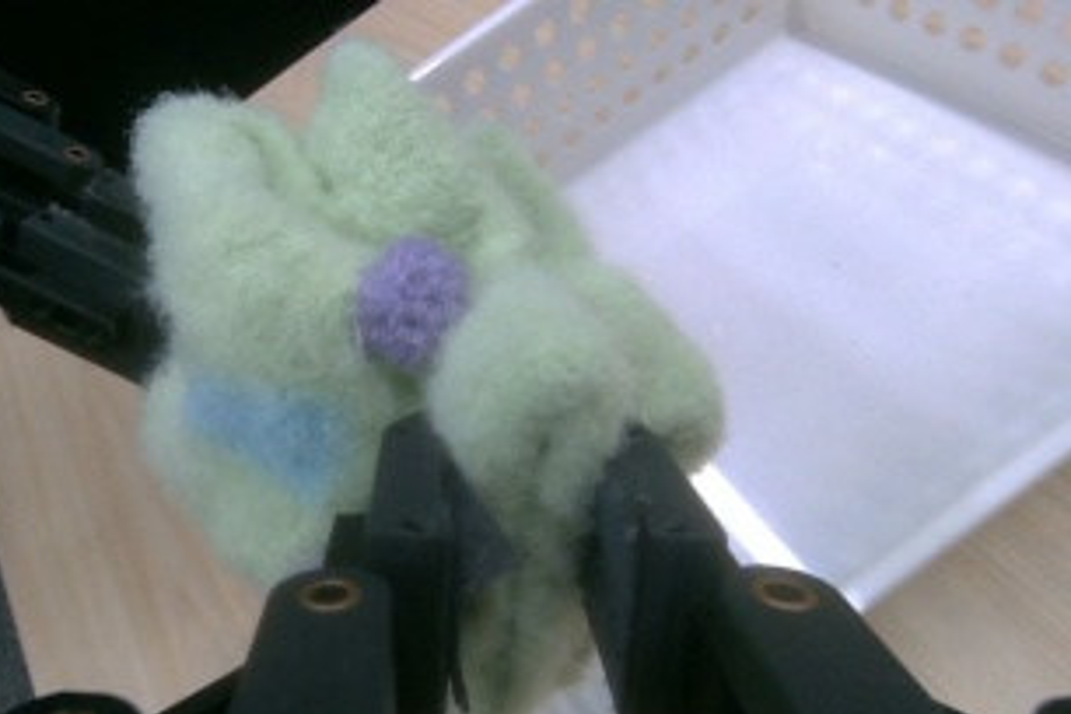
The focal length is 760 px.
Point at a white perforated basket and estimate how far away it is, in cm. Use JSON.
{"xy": [964, 229], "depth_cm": 25.3}
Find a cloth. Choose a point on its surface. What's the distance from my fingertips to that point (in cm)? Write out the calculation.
Where the fingertips would meet: pixel (499, 464), depth ≈ 11.2 cm
Cloth: pixel (400, 351), depth ≈ 8.8 cm
Forward = object depth − fingertip depth = 8.8 − 11.2 = -2.4 cm
Right of the fingertips ≈ -1.3 cm
Down from the fingertips ≈ -1.4 cm
Total distance = √(forward² + right² + down²) = √((-2.4)² + (-1.3)² + (-1.4)²) = 3.1 cm
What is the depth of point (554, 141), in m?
0.301
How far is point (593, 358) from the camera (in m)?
0.081
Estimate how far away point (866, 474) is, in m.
0.227
